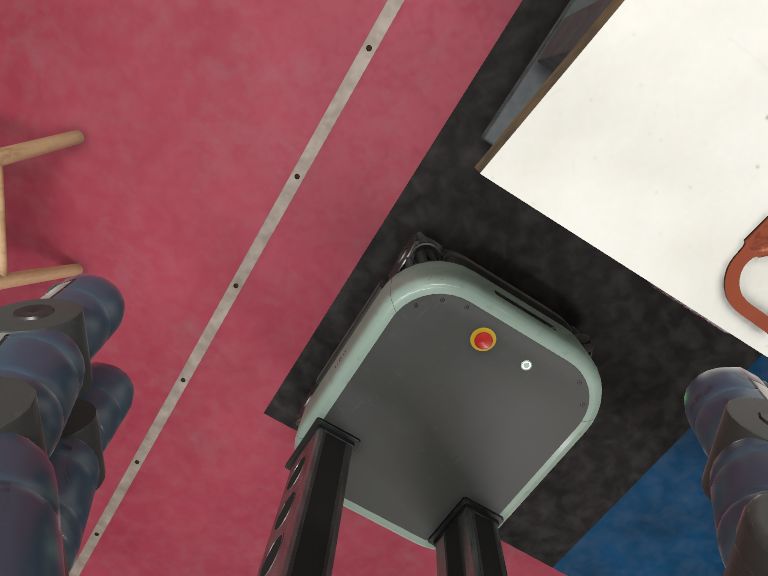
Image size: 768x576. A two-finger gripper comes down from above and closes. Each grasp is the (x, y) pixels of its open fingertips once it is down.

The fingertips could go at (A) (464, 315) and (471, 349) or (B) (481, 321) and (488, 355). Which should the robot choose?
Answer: B

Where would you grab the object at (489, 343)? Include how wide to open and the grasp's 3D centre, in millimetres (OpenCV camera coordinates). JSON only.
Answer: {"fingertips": [[468, 343], [498, 335]], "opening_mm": 56, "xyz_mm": [183, 94, 975]}

